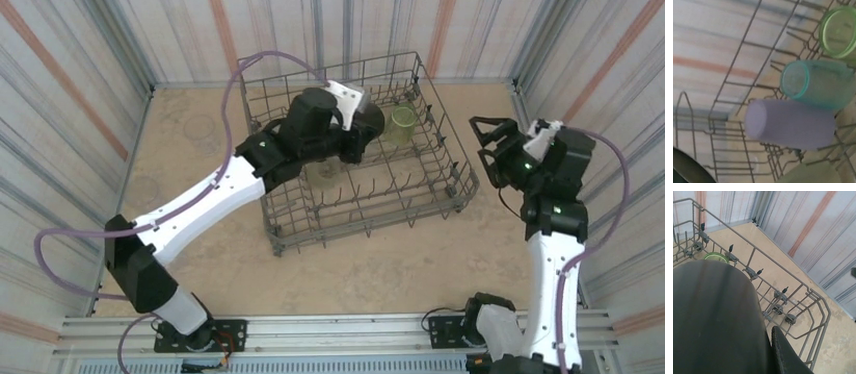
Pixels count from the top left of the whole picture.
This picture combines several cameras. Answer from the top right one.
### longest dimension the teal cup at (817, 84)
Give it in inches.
4.5 inches

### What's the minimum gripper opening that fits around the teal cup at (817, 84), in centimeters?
6.5 centimeters

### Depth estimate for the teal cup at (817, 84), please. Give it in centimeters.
39.4 centimeters

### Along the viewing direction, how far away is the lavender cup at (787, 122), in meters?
0.418 meters

